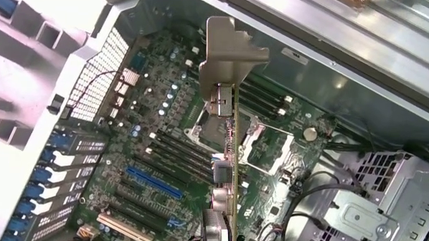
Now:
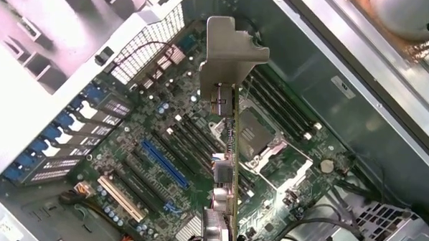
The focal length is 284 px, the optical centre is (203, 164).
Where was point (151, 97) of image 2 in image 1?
[121, 124]
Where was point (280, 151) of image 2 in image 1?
[261, 134]
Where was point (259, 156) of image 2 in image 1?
[242, 146]
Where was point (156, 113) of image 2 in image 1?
[131, 138]
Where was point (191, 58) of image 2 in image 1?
[146, 75]
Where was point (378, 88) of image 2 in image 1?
[326, 47]
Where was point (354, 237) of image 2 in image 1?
[355, 195]
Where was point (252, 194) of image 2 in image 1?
[247, 185]
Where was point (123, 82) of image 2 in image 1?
[88, 119]
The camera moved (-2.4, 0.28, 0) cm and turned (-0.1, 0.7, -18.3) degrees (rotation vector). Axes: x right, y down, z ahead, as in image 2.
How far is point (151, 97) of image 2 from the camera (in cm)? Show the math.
Match in image 1: (121, 124)
Lens distortion: small
Corrected for the turn = (121, 124) rotated by (0.1, -0.7, 18.3) degrees = (134, 99)
Parallax in x = 134 − 151 = -17 px
Pixels from centre = 134 − 203 = -69 px
Depth = (focal length × move right − pixels from centre × move ahead) / parallax = (284 × (-2.4) − (-69) × 0) / (-17) = (-681.6 − 0) / (-17) = -681.6 / (-17) = 40.1 cm
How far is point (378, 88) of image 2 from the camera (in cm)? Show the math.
Match in image 1: (326, 47)
Lens distortion: small
Corrected for the turn = (326, 47) rotated by (0.1, -0.7, 18.3) degrees = (352, 91)
Parallax in x = 352 − 378 = -26 px
Pixels from centre = 352 − 203 = 149 px
Depth = (focal length × move right − pixels from centre × move ahead) / parallax = (284 × (-2.4) − 149 × 0) / (-26) = (-681.6 − 0) / (-26) = -681.6 / (-26) = 26.2 cm
